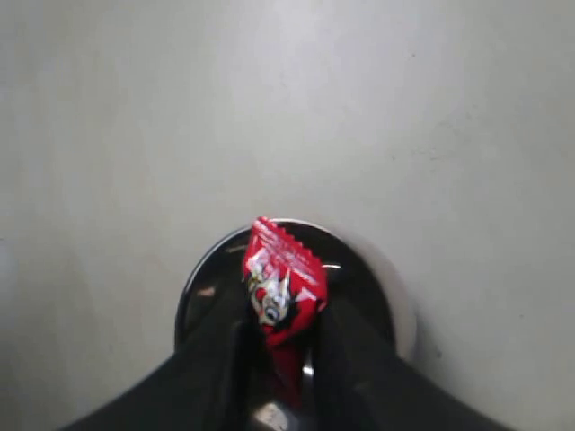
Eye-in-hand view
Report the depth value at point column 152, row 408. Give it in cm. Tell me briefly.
Point column 152, row 408 sits 6.0 centimeters from the camera.
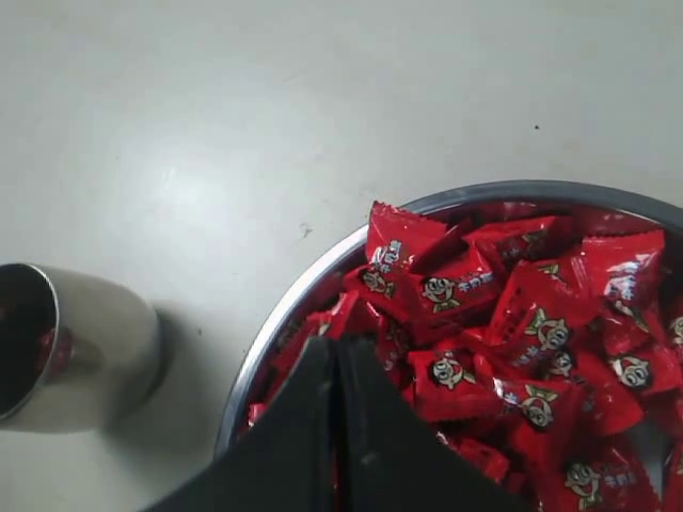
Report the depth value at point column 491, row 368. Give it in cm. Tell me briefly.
Point column 491, row 368 sits 19.9 centimeters from the camera.
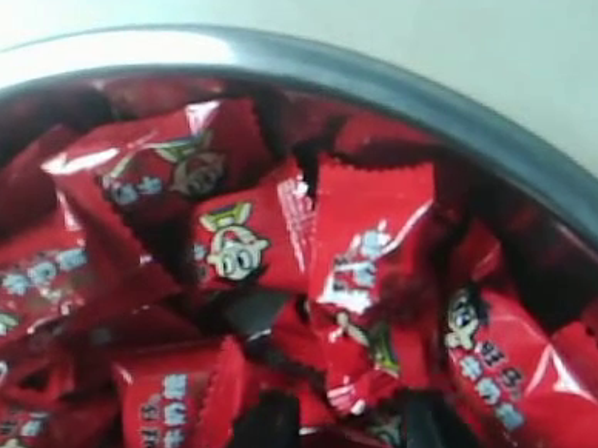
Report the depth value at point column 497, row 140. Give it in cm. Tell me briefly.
Point column 497, row 140 sits 11.5 centimeters from the camera.
